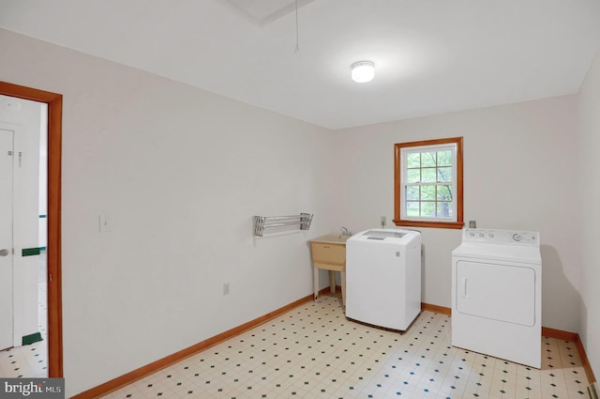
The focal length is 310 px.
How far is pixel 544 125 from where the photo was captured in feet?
10.4

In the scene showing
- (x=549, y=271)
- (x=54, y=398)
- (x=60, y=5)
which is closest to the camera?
(x=60, y=5)

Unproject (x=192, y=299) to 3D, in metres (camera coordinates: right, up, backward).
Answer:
(-0.97, -0.91, -2.84)

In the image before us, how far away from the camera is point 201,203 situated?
2914 millimetres

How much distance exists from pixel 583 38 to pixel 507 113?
1450 millimetres

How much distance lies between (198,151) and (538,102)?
11.2 ft

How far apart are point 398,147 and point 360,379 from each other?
277 centimetres

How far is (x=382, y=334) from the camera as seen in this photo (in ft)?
10.7

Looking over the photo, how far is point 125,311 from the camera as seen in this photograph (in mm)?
2393

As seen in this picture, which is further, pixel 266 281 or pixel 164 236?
pixel 266 281

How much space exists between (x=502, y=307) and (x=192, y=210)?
2.84 metres

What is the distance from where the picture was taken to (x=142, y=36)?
195 centimetres

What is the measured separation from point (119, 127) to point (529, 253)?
11.7 feet

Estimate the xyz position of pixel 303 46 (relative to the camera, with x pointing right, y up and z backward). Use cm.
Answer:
(2, 102, -209)

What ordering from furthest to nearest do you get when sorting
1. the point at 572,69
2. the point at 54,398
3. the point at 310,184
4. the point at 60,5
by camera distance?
the point at 310,184 → the point at 572,69 → the point at 54,398 → the point at 60,5

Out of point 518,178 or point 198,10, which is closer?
point 198,10

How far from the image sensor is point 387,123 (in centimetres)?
417

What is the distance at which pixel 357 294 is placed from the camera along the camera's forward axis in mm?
3506

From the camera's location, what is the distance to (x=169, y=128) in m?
2.66

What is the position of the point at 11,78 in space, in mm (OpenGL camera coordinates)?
(-1723, 723, -1871)

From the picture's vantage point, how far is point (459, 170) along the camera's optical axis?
3635mm

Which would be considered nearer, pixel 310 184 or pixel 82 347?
pixel 82 347

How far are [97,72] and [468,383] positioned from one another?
140 inches
